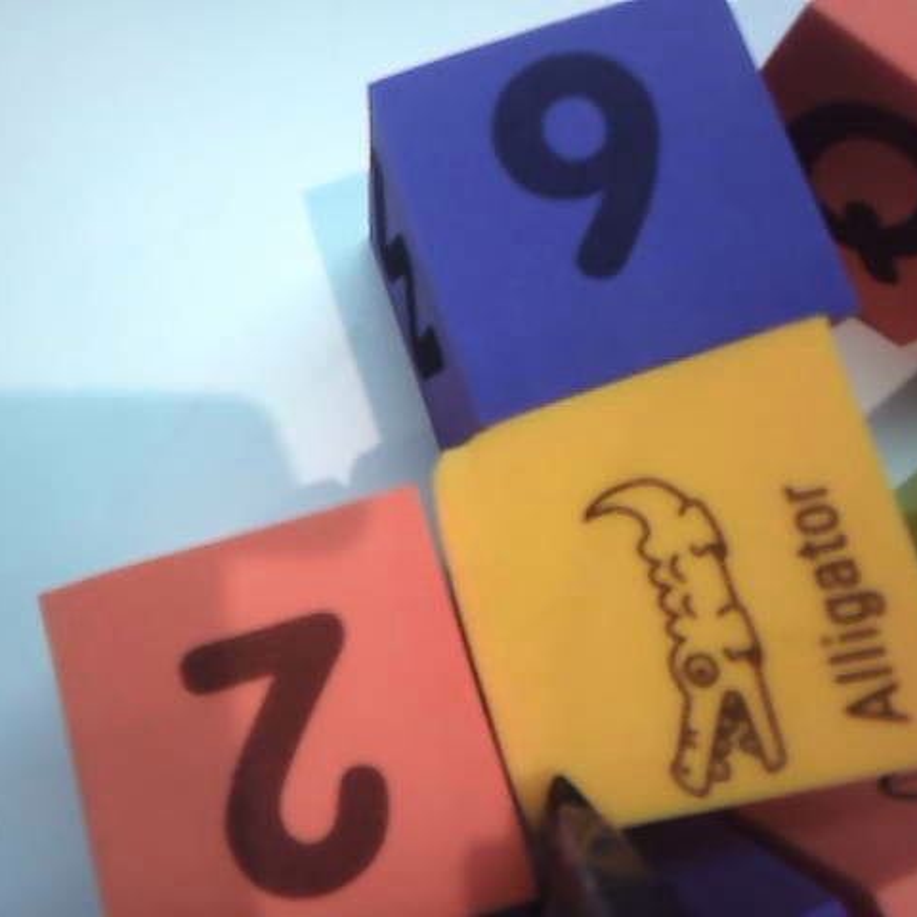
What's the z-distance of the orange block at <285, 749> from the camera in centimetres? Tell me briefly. Somewhere near 10.4 cm.
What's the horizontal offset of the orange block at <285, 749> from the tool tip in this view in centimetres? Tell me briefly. 0.2 cm to the right, approximately.
